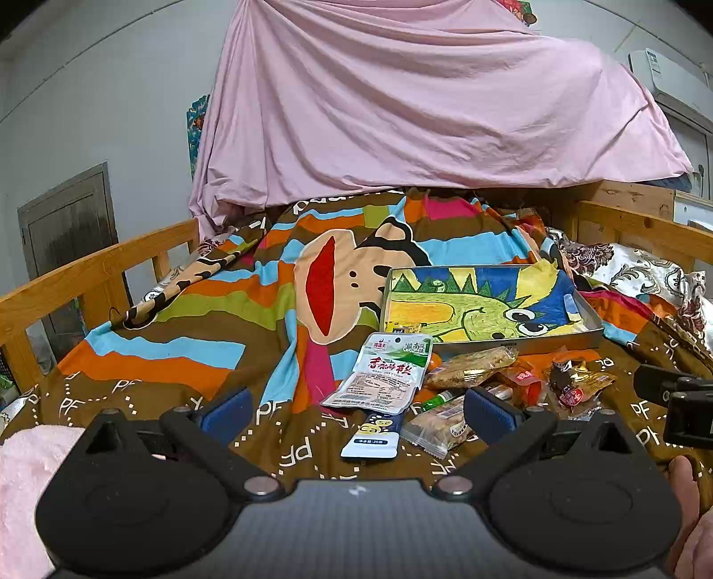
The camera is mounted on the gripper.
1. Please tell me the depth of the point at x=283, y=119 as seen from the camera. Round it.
0.91 meters
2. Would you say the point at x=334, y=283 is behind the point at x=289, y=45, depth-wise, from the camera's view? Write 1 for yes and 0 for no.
0
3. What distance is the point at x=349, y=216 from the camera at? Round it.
0.77 meters
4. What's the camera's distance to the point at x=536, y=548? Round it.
0.04 meters
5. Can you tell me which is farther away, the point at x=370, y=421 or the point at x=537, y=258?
the point at x=537, y=258
